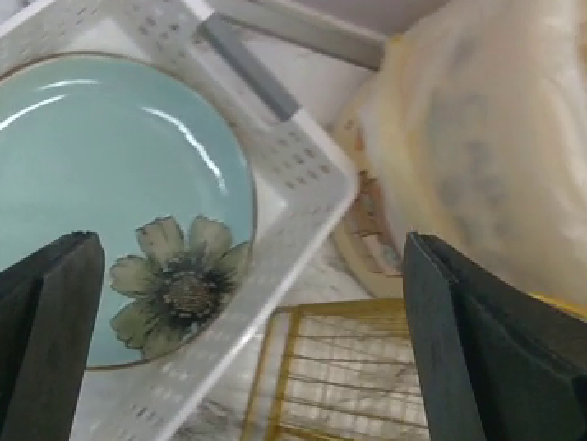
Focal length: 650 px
Estimate the camera's range to the pale blue-green plate @ (60, 176).

Somewhere near 39.9 centimeters.

Are the camera and the white slotted tray @ (291, 152) separated by more than 88 centimeters? (yes/no)

No

Which one's further back, the surface at (323, 83) or the surface at (168, 46)?

The surface at (323, 83) is further away.

